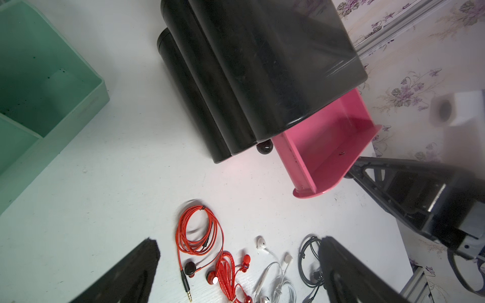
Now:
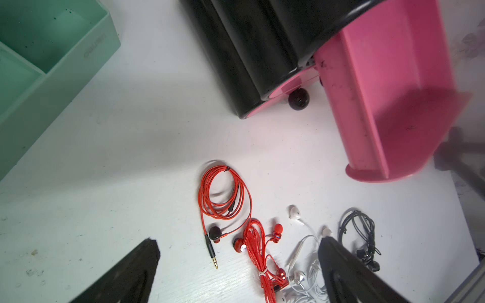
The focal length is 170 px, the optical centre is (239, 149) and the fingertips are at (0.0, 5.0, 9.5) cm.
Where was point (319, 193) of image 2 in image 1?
[282, 223]
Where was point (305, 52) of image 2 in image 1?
[261, 139]
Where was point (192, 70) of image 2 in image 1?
[173, 120]
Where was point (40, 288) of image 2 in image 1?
out of view
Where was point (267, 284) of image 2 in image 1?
out of view
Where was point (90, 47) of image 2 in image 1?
[84, 109]
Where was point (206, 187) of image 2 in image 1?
[183, 226]
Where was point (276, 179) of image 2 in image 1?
[246, 214]
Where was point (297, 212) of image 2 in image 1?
[263, 242]
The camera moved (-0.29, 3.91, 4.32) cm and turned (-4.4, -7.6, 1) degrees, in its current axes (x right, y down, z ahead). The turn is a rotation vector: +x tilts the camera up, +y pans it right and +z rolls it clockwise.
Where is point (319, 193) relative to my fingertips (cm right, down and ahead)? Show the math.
In image 1: (282, 223)
Lens distortion: small, but non-square pixels can throw off triangulation
Estimated depth ≈ 28.2 cm
Right of the camera ≈ 13.3 cm
Down from the camera ≈ 6.8 cm
Offset = (right, down, depth) − fingertips = (13.3, 6.8, 28.2) − (0.0, 5.0, 9.5) = (13.3, 1.8, 18.7) cm
Would the fingertips close on that exact spot? no
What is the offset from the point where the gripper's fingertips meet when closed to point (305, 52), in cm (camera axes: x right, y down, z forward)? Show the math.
In image 1: (261, 139)
Lens distortion: small, but non-square pixels can throw off triangulation
Estimated depth ≈ 11.4 cm
Right of the camera ≈ 4.4 cm
Down from the camera ≈ -6.1 cm
Offset = (right, down, depth) − fingertips = (4.4, -6.1, 11.4) − (0.0, 5.0, 9.5) = (4.4, -11.1, 1.9) cm
Would the fingertips close on that exact spot? no
